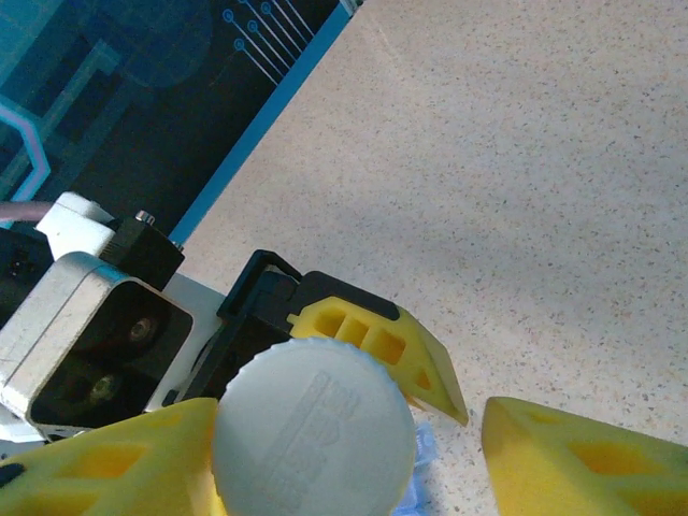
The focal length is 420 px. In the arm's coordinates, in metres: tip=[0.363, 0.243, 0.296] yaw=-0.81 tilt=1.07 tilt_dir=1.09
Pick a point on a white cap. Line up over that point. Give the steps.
White cap: pixel (314, 440)
Going straight down, the gripper lands at: (351, 418)
Offset right in the image ≈ 0.000 m
Offset up in the image ≈ -0.006 m
Image right, in the arm's axes = (cos(yaw), sin(yaw)) = (cos(-0.81), sin(-0.81)) = (0.689, -0.724)
Image up, in the arm's axes = (-sin(yaw), cos(yaw)) = (0.724, 0.689)
Move = offset right × image right + offset up × image up = 0.000 × (0.689, -0.724) + (-0.006) × (0.724, 0.689) = (-0.004, -0.004) m
Target = tip + move = (0.363, 0.243) + (-0.004, -0.004) = (0.359, 0.239) m
Length of the move = √((-0.004)² + (-0.004)²) = 0.006 m
Lined up before moving (within 0.02 m)? 0.006 < 0.02, so yes
